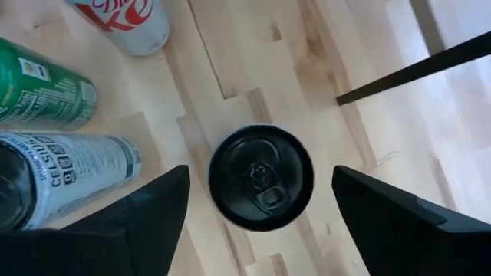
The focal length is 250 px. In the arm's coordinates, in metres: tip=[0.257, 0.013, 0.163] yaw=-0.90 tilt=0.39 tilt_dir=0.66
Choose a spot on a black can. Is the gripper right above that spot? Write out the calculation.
Black can: pixel (261, 178)
Where the gripper would land: (265, 173)
Gap right in the picture ≈ -0.001 m
Gap up in the picture ≈ -0.002 m
Picture right, in the arm's axes = (cos(yaw), sin(yaw)) = (cos(-0.90), sin(-0.90)) = (0.622, -0.783)
Picture up, in the arm's axes = (-sin(yaw), cos(yaw)) = (0.783, 0.622)
Move = gap right * picture right + gap up * picture up = -0.001 * (0.622, -0.783) + (-0.002) * (0.783, 0.622) = (-0.002, 0.000) m
Target = tip + move = (0.257, 0.013) + (-0.002, 0.000) = (0.255, 0.013) m
Distance to move = sqrt((-0.002)^2 + 0.000^2) = 0.002 m
Lined up (within 0.02 m)? 0.002 < 0.02, so yes
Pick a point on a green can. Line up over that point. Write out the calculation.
Green can: pixel (42, 87)
Where the gripper would land: (265, 173)
Gap right in the picture ≈ -0.160 m
Gap up in the picture ≈ 0.056 m
Picture right, in the arm's axes = (cos(yaw), sin(yaw)) = (cos(-0.90), sin(-0.90)) = (0.622, -0.783)
Picture up, in the arm's axes = (-sin(yaw), cos(yaw)) = (0.783, 0.622)
Move = gap right * picture right + gap up * picture up = -0.160 * (0.622, -0.783) + 0.056 * (0.783, 0.622) = (-0.056, 0.160) m
Target = tip + move = (0.257, 0.013) + (-0.056, 0.160) = (0.201, 0.173) m
Distance to move = sqrt((-0.056)^2 + 0.160^2) = 0.170 m
Lined up already (within 0.02 m)? 0.170 >= 0.02, so no
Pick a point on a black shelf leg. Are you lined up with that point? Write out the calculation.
Black shelf leg: pixel (415, 73)
Where the gripper would land: (265, 173)
Gap right in the picture ≈ 0.105 m
Gap up in the picture ≈ 0.062 m
Picture right, in the arm's axes = (cos(yaw), sin(yaw)) = (cos(-0.90), sin(-0.90)) = (0.622, -0.783)
Picture up, in the arm's axes = (-sin(yaw), cos(yaw)) = (0.783, 0.622)
Move = gap right * picture right + gap up * picture up = 0.105 * (0.622, -0.783) + 0.062 * (0.783, 0.622) = (0.114, -0.044) m
Target = tip + move = (0.257, 0.013) + (0.114, -0.044) = (0.371, -0.031) m
Distance to move = sqrt(0.114^2 + (-0.044)^2) = 0.122 m
Lined up (within 0.02 m)? 0.122 >= 0.02, so no
